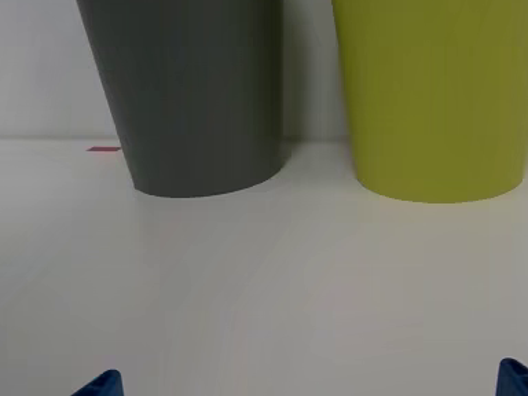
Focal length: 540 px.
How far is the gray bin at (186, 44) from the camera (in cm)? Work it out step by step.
Real size ≈ 16.5 cm
Opposite edges: (95, 57), (281, 57)
Size in the image = 281 - 95 = 186 px
Depth = focal length * real size / size in the image = 540 * 16.5 / 186 = 47.9 cm
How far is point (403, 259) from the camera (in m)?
0.372
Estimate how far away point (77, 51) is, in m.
0.664
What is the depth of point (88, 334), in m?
0.314
